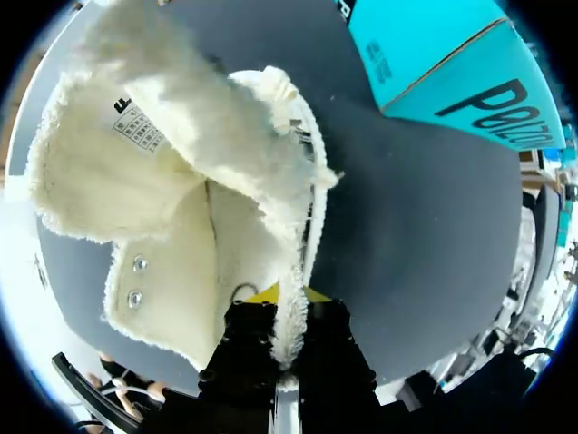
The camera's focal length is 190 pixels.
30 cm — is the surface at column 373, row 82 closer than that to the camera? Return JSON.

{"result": true}

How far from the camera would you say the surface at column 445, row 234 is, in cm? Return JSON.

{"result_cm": 16.0}

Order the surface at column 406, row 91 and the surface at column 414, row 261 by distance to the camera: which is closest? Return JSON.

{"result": "surface at column 406, row 91"}

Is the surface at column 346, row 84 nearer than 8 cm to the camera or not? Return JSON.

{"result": false}

